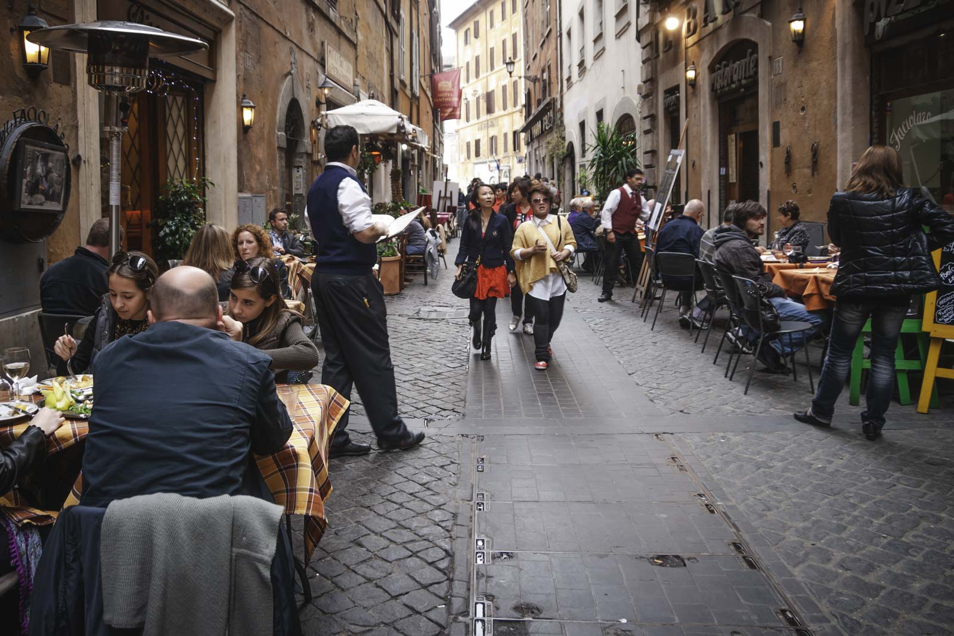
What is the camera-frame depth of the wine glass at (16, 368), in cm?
350.4
